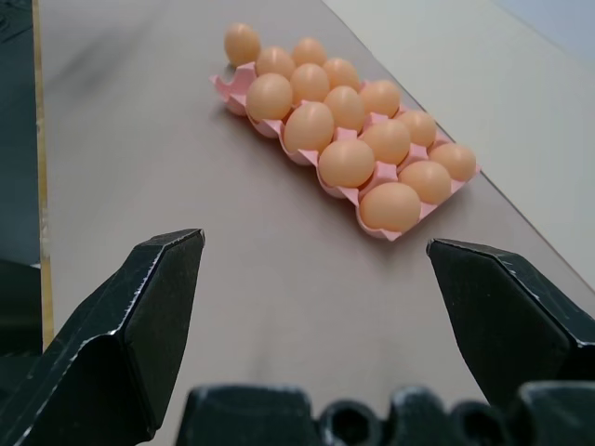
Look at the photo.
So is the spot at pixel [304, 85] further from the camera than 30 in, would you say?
no

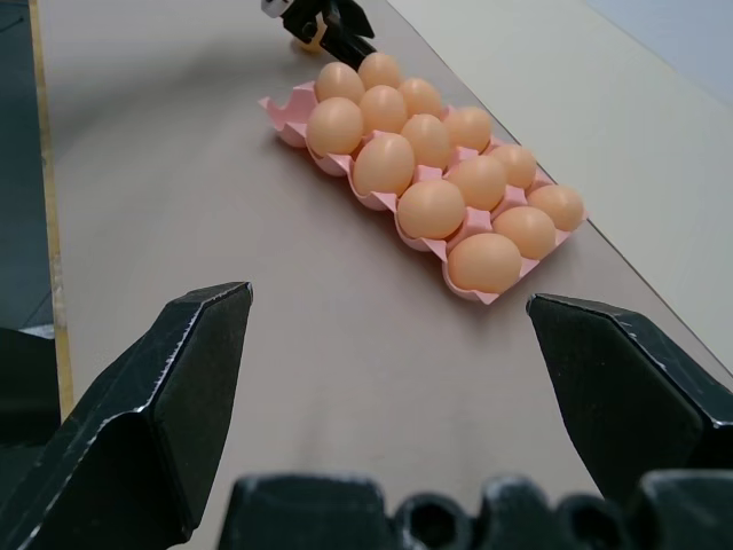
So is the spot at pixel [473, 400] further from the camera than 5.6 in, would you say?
yes

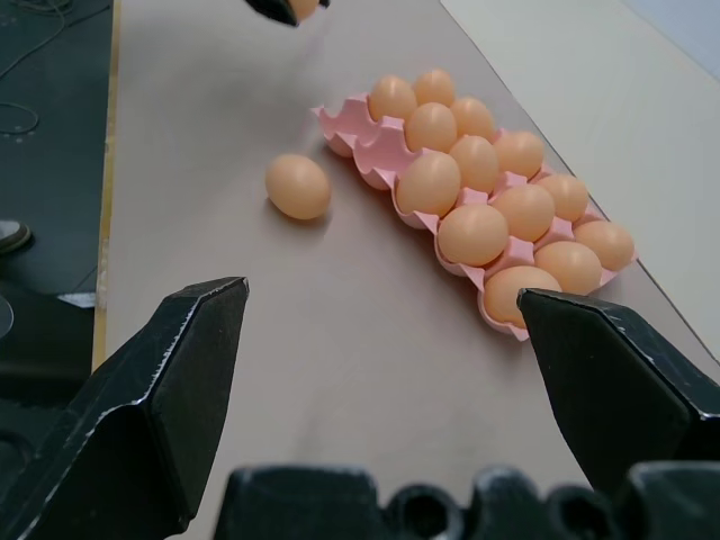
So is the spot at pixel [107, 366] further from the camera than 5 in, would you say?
no

